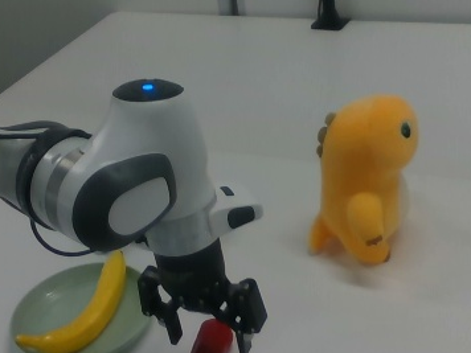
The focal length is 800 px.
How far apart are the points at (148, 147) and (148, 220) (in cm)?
6.9
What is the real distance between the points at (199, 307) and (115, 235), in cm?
20.9
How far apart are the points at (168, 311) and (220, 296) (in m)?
0.075
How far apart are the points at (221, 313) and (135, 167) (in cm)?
23.9
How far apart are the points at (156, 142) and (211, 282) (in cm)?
19.1
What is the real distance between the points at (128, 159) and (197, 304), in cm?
24.1
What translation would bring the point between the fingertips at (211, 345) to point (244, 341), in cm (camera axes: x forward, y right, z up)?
-3.8, 3.8, 1.2
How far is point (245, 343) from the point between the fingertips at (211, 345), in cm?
5.6
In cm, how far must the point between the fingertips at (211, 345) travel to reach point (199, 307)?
7.2
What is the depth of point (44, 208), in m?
0.757
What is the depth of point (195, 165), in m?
0.796
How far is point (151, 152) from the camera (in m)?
0.757
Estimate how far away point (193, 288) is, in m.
0.868
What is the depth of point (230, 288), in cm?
88.7
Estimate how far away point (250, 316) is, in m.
0.888
